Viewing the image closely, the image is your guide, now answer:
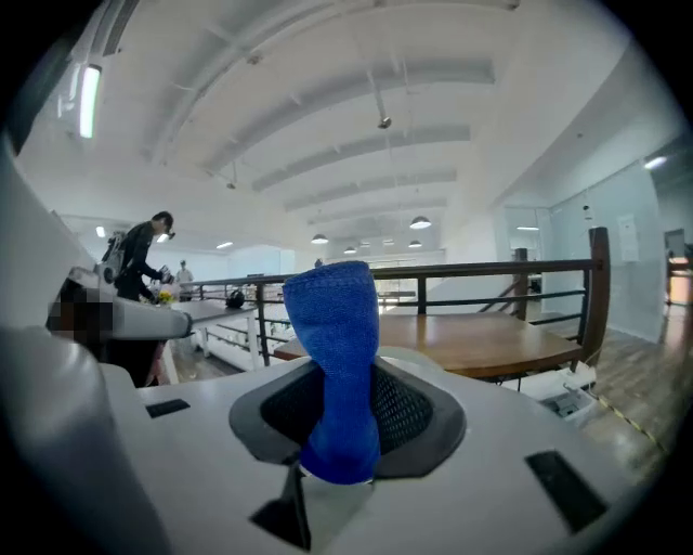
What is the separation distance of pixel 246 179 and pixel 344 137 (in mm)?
2789

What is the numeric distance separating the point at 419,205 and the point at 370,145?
2.759m

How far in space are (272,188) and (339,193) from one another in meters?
1.978

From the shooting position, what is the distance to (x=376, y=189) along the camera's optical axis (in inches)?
168.71

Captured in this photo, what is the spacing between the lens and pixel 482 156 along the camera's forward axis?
2244 millimetres

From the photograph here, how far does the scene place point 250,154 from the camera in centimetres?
276.8

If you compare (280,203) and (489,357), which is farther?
(280,203)

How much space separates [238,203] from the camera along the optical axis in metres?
3.955

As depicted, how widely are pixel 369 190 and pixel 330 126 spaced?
2163mm

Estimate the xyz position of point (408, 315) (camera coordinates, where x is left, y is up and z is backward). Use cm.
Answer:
(-35.8, -23.1, -90.4)

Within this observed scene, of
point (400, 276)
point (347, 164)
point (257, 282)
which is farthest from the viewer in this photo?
point (347, 164)

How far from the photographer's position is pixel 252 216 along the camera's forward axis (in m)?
4.470

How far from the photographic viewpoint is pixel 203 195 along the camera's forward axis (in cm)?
304.8

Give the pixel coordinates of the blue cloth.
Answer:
(337, 358)

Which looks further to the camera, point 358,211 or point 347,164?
point 358,211

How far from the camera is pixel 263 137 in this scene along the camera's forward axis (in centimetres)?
220.9

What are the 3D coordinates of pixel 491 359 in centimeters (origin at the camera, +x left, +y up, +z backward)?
(-38.7, -22.3, -32.8)

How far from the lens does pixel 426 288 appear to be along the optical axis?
956 mm
